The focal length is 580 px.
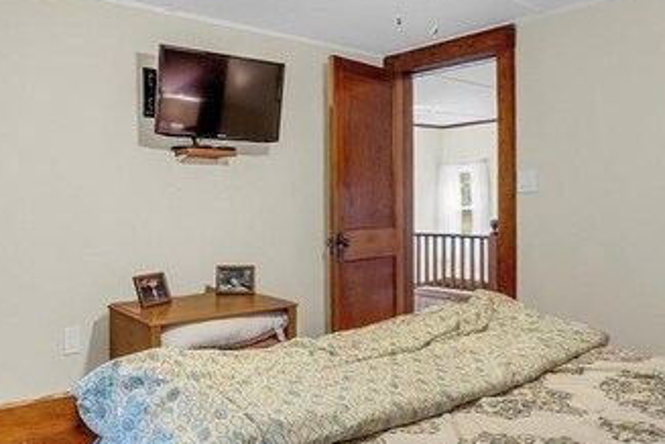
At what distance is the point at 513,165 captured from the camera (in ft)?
11.6

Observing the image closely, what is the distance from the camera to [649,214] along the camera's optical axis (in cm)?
300

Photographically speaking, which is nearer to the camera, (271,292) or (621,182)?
(621,182)

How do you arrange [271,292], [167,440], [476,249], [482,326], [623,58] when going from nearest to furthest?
[167,440]
[482,326]
[623,58]
[271,292]
[476,249]

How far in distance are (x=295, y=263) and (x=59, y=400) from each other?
1601mm

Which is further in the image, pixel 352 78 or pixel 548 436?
pixel 352 78

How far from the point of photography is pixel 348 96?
380cm

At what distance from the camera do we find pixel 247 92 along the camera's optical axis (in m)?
3.29

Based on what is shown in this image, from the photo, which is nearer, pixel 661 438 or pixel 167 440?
pixel 167 440

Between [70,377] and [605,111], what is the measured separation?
3102mm

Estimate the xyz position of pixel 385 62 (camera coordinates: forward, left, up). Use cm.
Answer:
(421, -38, 118)

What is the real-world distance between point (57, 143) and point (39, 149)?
9cm

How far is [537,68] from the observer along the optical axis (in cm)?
339

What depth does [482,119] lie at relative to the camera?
325 inches

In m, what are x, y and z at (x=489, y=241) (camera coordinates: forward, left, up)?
(7.23, -1.89, -0.22)

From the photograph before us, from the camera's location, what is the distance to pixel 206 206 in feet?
11.1

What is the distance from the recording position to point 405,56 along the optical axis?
409cm

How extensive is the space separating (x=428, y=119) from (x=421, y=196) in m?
1.36

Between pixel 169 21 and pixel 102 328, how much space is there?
174 cm

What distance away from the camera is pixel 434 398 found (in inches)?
52.5

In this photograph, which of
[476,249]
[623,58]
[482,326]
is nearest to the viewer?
[482,326]

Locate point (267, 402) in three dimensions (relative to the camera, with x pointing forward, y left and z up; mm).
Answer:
(1164, 133, -357)

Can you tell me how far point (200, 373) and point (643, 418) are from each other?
1.01 m
